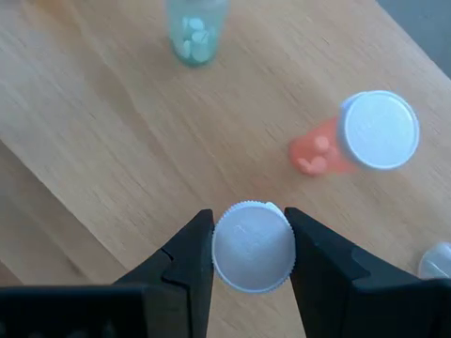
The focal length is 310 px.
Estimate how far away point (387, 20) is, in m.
0.167
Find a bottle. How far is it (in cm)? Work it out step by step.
Pixel: (365, 139)
Opposite edges: (351, 97), (356, 169)
Apparent size = √((356 − 351)² + (169 − 97)²) = 72 px
Real size ≈ 2.3 cm
Depth = focal length × real size ÷ apparent size = 310 × 2.3 ÷ 72 = 9.9 cm
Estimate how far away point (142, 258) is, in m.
0.145
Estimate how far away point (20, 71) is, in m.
0.145
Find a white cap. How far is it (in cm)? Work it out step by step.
Pixel: (252, 239)
Opposite edges: (254, 201), (254, 292)
Apparent size = 292 − 201 = 91 px
Real size ≈ 2.5 cm
Depth = focal length × real size ÷ apparent size = 310 × 2.5 ÷ 91 = 8.5 cm
